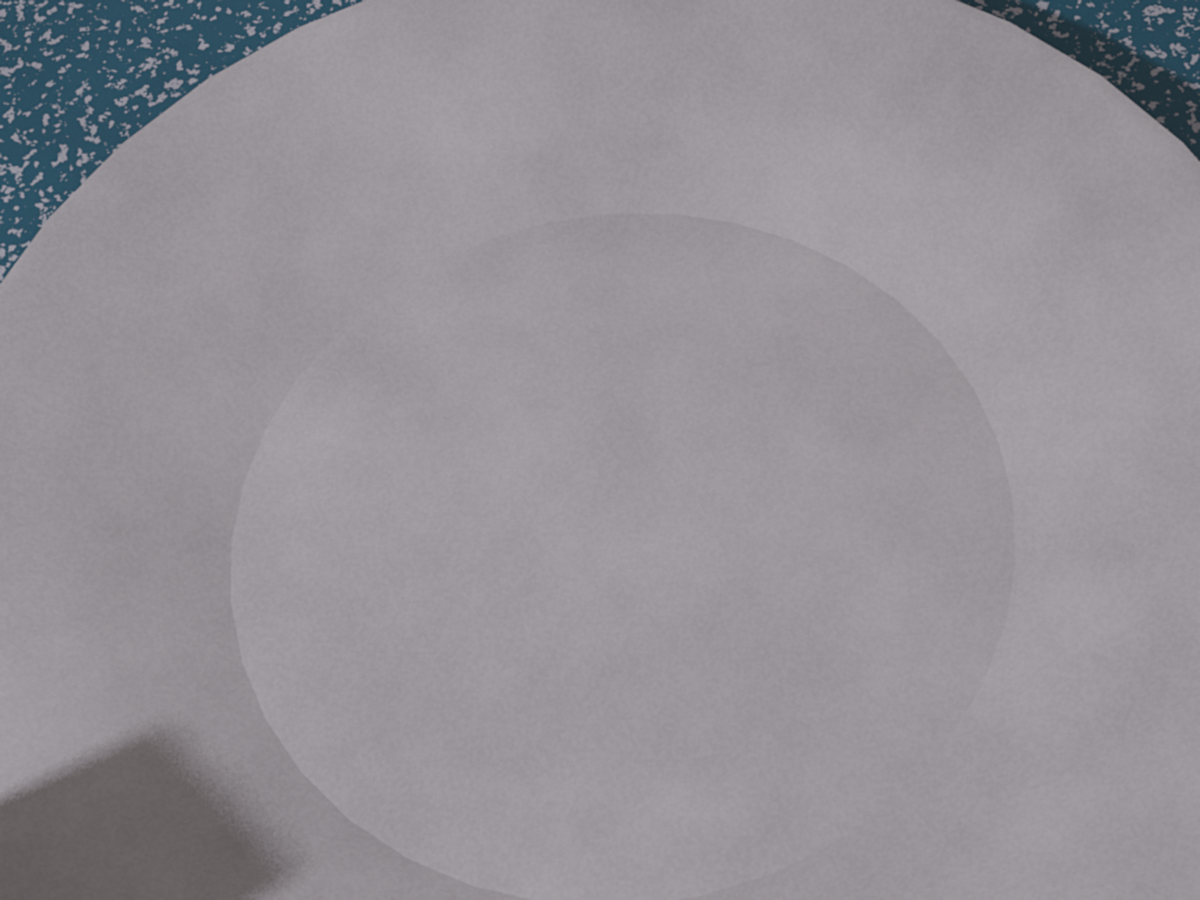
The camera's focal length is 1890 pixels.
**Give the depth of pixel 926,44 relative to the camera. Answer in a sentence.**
The z-distance from the camera to pixel 926,44 is 0.335 m.

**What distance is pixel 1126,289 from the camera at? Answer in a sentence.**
The camera is separated from pixel 1126,289 by 0.310 m.

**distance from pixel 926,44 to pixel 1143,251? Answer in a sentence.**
The distance separating pixel 926,44 and pixel 1143,251 is roughly 0.056 m.

